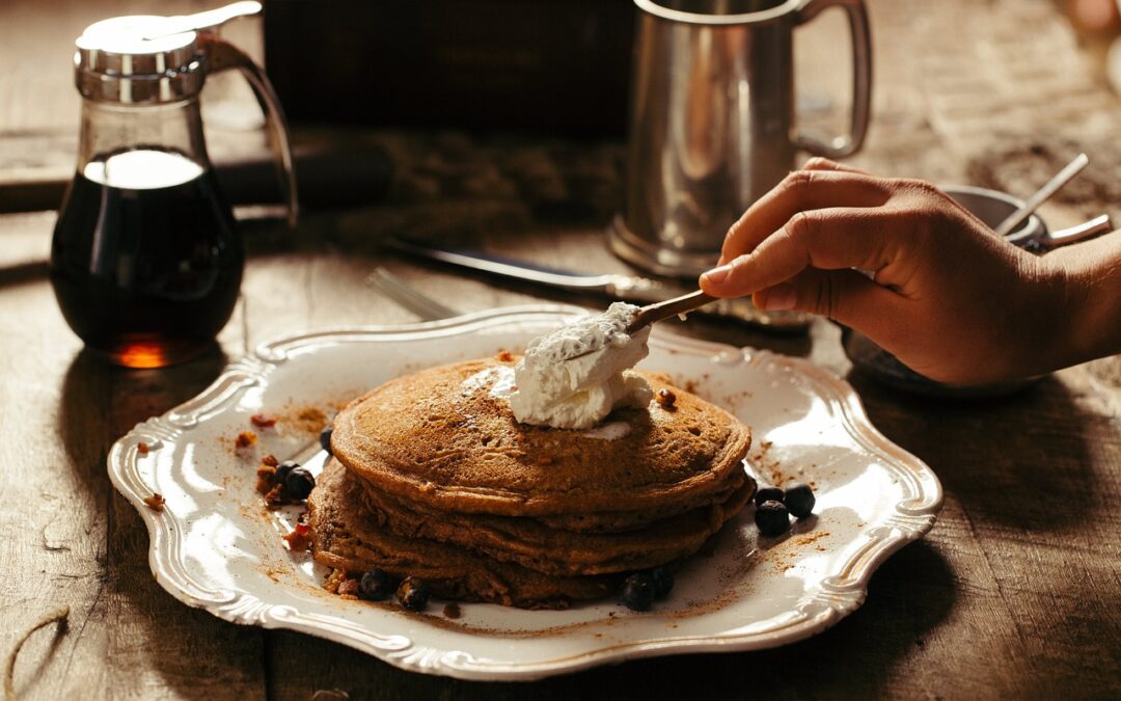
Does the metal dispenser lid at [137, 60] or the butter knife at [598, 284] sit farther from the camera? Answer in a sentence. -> Ranking the metal dispenser lid at [137, 60] and the butter knife at [598, 284] by depth, the farther comes out as the butter knife.
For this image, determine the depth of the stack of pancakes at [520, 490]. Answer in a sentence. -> The camera depth at the stack of pancakes at [520, 490] is 61.0 cm.
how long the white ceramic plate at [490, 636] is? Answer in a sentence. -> The physical length of the white ceramic plate at [490, 636] comes to roughly 27.7 cm.
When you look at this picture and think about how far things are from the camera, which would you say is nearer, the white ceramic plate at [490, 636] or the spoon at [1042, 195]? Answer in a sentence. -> Out of the white ceramic plate at [490, 636] and the spoon at [1042, 195], closest to the camera is the white ceramic plate.
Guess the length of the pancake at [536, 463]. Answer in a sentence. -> Lengthwise, the pancake at [536, 463] comes in at around 13.7 cm.
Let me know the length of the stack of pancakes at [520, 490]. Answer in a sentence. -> Tip to tip, the stack of pancakes at [520, 490] measures about 14.6 cm.
